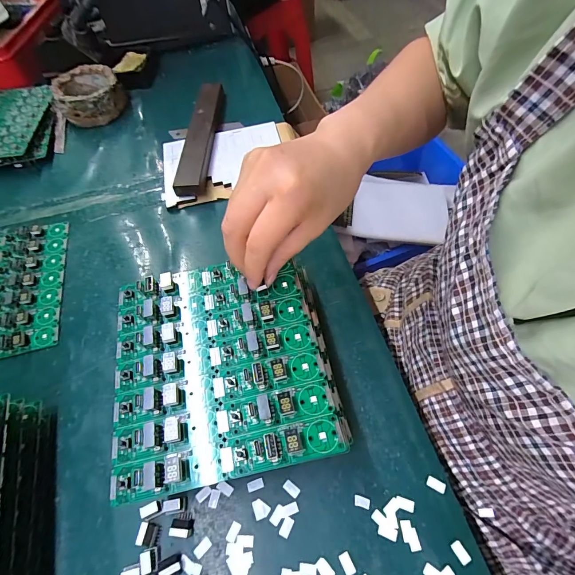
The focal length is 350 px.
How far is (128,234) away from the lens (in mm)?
370

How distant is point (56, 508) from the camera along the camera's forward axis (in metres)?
0.25

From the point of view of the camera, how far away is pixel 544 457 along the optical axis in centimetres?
19.1

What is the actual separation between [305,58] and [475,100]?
5.101 ft

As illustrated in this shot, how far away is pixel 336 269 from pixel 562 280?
192 mm

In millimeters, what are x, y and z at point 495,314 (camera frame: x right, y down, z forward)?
(112, 15, 186)

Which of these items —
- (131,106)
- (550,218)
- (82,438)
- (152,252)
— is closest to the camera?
(550,218)

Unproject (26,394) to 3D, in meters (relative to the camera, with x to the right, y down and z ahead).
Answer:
(-0.217, 0.089, 0.288)

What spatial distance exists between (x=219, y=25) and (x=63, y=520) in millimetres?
641

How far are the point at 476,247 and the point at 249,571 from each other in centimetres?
24.4

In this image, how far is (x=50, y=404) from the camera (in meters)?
0.28

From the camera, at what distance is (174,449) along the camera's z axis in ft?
0.69

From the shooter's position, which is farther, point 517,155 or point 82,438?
point 82,438

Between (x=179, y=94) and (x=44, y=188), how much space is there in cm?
23.6

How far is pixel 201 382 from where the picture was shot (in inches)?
9.00

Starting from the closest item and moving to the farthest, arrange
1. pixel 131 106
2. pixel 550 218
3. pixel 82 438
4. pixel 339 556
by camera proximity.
pixel 550 218 < pixel 339 556 < pixel 82 438 < pixel 131 106

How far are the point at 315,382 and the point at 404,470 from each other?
0.307 ft

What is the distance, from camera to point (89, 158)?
435 mm

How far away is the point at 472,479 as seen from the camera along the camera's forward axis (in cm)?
29.9

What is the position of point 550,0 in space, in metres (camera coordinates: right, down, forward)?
(0.132, -0.144, 0.174)

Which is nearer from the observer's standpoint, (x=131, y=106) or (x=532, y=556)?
(x=532, y=556)

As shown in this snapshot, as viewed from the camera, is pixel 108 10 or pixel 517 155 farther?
pixel 108 10

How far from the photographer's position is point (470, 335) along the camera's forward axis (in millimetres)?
209
